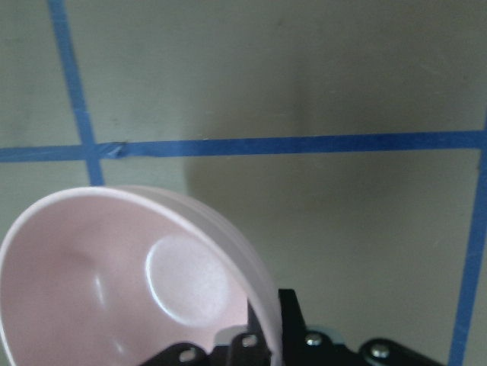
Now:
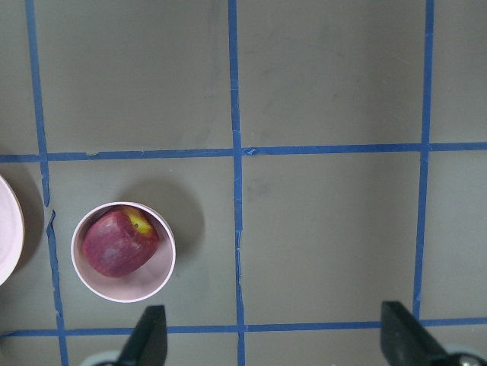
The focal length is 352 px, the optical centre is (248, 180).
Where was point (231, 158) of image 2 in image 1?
[82, 163]
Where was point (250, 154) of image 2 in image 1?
[115, 156]
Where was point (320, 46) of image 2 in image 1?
out of view
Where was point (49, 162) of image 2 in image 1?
out of view
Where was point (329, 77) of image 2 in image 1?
out of view
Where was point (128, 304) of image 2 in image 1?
out of view
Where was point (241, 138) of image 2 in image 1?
[93, 126]
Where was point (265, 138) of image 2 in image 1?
[137, 124]
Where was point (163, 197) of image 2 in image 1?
out of view
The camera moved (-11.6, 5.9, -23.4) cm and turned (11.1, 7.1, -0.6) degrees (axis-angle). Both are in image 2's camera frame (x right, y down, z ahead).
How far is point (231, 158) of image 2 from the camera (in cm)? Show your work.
In image 1: (82, 163)
Lens distortion: small
Corrected for the turn = (82, 163) rotated by (-11.1, -7.1, 0.6) degrees = (23, 231)
Disparity in x = 23 − 231 = -208 px
Pixels from centre = 23 − 248 = -225 px
Depth = (focal length × move right − pixels from centre × move ahead) / disparity = (352 × (-11.6) − (-225) × (-23.4)) / (-208) = (-4083.2 − 5265) / (-208) = -9348.2 / (-208) = 44.9 cm
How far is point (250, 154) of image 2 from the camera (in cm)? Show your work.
In image 1: (115, 156)
Lens distortion: small
Corrected for the turn = (115, 156) rotated by (-11.1, -7.1, 0.6) degrees = (61, 223)
Disparity in x = 61 − 250 = -189 px
Pixels from centre = 61 − 248 = -187 px
Depth = (focal length × move right − pixels from centre × move ahead) / disparity = (352 × (-11.6) − (-187) × (-23.4)) / (-189) = (-4083.2 − 4375.8) / (-189) = -8459 / (-189) = 44.8 cm
